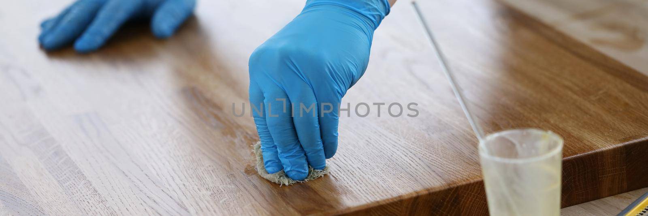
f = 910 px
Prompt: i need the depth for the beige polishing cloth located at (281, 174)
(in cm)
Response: Roughly 85.6 centimeters.

